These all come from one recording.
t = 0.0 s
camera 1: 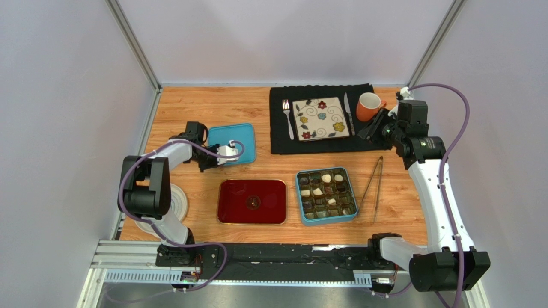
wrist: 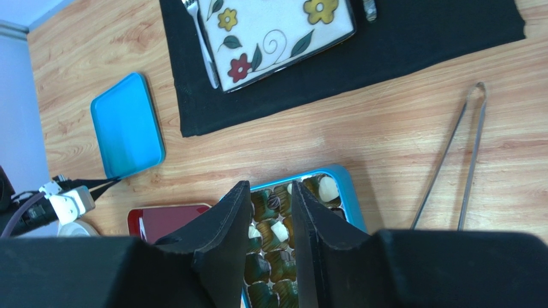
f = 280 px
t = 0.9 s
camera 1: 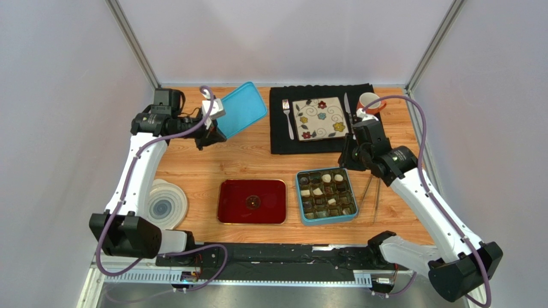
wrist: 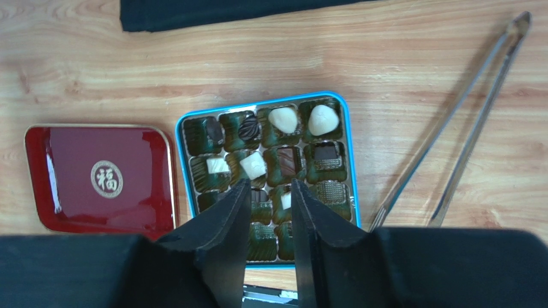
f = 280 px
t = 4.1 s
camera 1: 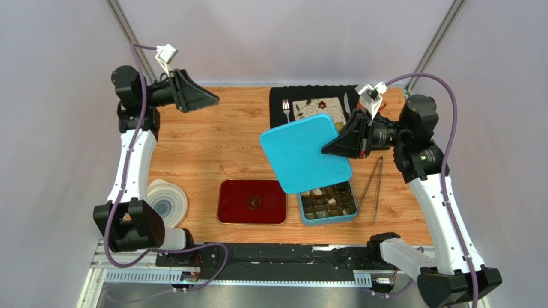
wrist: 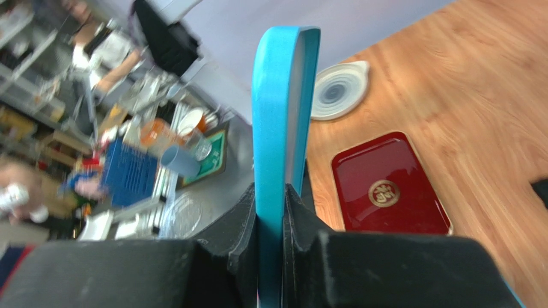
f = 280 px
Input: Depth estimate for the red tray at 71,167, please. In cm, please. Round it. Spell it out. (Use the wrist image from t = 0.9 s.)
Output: forty-one centimetres
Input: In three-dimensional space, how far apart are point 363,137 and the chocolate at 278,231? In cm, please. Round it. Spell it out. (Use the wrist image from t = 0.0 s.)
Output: seventeen centimetres
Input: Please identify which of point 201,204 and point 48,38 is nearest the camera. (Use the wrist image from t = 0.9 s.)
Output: point 201,204
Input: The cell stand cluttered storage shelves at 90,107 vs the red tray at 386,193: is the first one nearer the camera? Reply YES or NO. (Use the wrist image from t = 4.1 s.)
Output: NO
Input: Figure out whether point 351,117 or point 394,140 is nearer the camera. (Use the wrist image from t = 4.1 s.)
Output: point 394,140
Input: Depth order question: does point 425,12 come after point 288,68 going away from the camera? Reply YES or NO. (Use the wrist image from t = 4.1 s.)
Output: YES
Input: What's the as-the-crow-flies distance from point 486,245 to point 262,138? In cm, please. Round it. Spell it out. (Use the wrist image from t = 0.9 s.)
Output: twenty-seven centimetres
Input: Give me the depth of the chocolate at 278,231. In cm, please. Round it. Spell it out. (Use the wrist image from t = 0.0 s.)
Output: thirty-eight centimetres
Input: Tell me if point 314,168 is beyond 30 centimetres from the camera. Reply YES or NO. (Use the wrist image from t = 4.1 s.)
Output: YES
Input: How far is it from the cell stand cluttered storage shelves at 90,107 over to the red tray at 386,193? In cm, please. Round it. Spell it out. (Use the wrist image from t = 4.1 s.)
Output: seventy-four centimetres
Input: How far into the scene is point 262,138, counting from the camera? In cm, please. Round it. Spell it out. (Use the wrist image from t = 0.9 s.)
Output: thirty centimetres
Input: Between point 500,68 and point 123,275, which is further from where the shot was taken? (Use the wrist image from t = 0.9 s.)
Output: point 500,68
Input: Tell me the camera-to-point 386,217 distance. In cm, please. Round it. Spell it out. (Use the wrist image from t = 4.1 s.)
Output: forty-nine centimetres
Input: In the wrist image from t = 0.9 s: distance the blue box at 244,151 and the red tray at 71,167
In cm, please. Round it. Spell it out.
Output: twenty-nine centimetres
